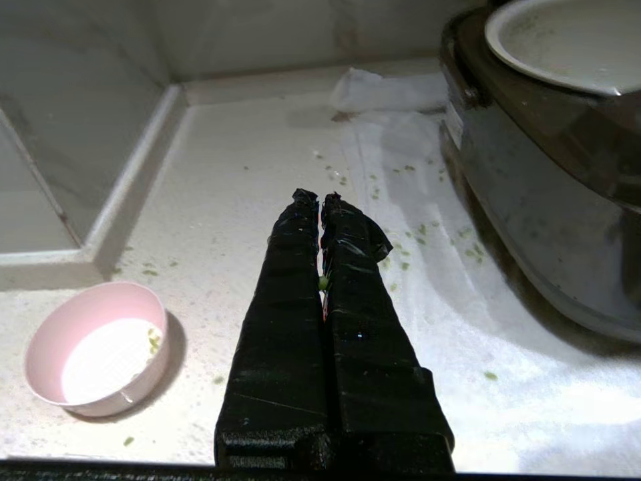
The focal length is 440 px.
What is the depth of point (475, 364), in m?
0.342
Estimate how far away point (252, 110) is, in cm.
71.1
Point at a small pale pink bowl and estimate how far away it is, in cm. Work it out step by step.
Position in the image: (113, 301)
Edge pixels: (28, 349), (168, 349)
Span in pixels = 168 − 28 = 140 px
True span ≈ 12.1 cm
Distance = focal length × true span / span in pixels = 440 × 12.1 / 140 = 38.0 cm
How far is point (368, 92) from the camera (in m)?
0.641
